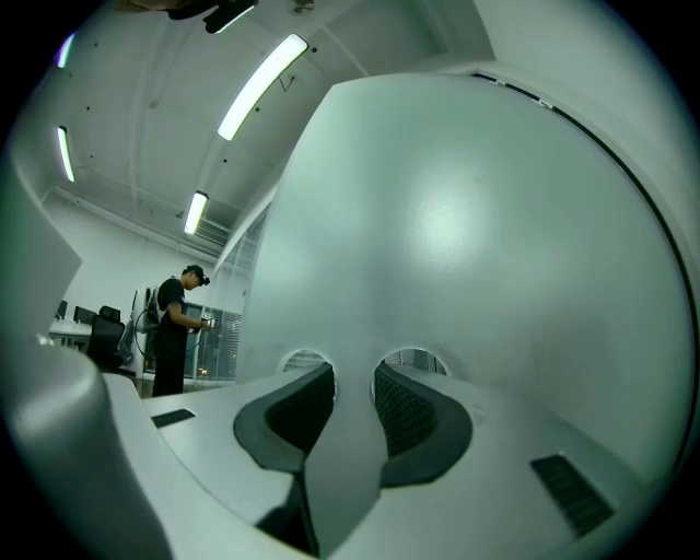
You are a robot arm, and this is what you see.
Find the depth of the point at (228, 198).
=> 2.552 m
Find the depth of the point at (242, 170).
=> 2.108 m
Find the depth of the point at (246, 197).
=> 2.601 m
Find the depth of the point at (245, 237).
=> 1.646 m
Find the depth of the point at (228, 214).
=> 2.897 m
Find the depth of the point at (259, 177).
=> 2.294 m
